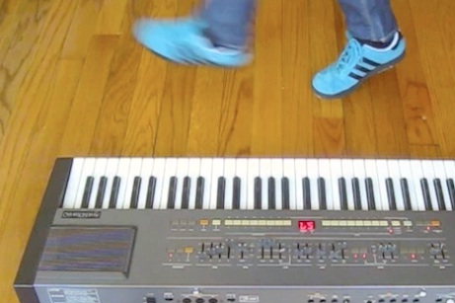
> From the keyboard keys at <281, 184>, how far is the sneaker with white stripe at <356, 66>?
(A) 0.46 m
(B) 0.83 m
(A)
> the depth at the spot at pixel <420, 27>?
(A) 3.06 m
(B) 1.89 m
(C) 4.96 m
(A)
> quick q: the blue suede sneaker at <186, 42> under 1.4 m from the cam?
(A) Yes
(B) No
(B)
> How much distance lies between the blue suede sneaker at <186, 42> and the white piano key at <442, 182>, point to point?
(A) 0.59 m
(B) 0.98 m
(A)
> Give me the direct distance from the roland synthesizer keyboard at <299, 245> to the spot at pixel <32, 298>.
(A) 0.27 m
(B) 0.51 m
(B)
> What depth does the camera see the sneaker with white stripe at <356, 66> at?
(A) 1.56 m
(B) 5.00 m
(C) 0.87 m
(D) 2.79 m
(D)
